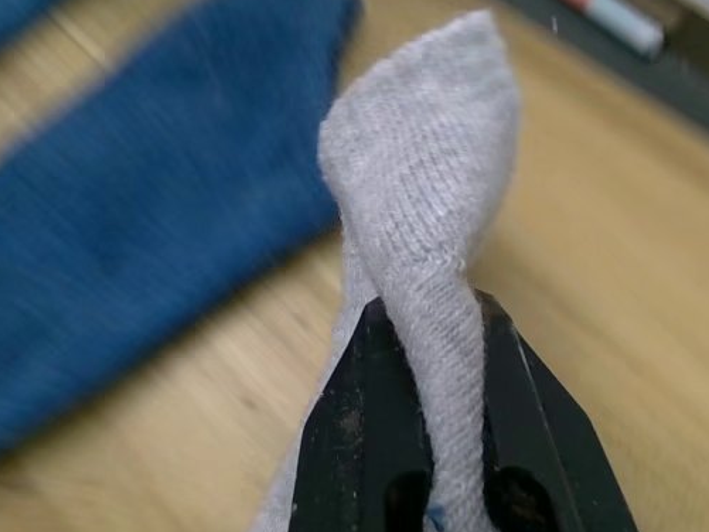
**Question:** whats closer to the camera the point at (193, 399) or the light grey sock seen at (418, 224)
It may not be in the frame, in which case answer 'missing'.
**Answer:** the light grey sock seen at (418, 224)

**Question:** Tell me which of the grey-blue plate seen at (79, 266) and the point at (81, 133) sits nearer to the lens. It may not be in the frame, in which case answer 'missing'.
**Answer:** missing

